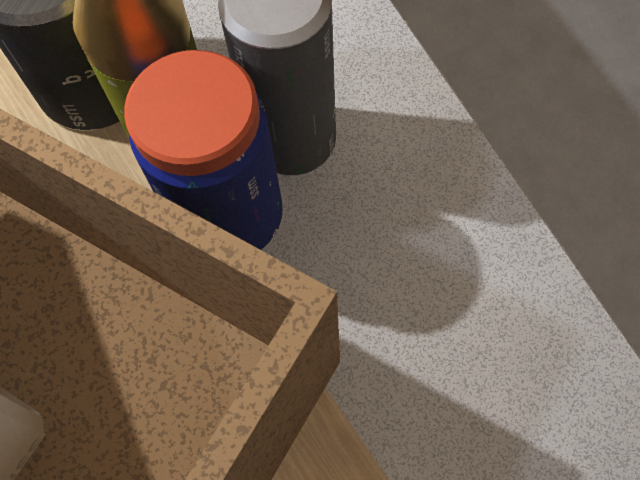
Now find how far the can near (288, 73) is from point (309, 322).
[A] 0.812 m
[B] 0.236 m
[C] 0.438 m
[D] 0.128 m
[D]
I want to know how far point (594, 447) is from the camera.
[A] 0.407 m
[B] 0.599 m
[A]
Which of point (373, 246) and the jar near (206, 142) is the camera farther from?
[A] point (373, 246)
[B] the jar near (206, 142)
[A]
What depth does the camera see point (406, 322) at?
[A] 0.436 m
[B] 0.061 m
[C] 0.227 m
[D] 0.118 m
[A]
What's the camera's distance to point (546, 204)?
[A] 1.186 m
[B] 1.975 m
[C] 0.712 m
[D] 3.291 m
[A]
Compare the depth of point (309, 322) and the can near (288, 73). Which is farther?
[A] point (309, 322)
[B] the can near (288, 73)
[B]
